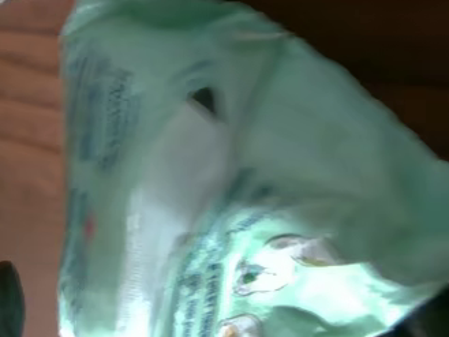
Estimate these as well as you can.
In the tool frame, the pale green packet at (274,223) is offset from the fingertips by 1.5 centimeters to the right, 2.8 centimeters up and 1.4 centimeters back.
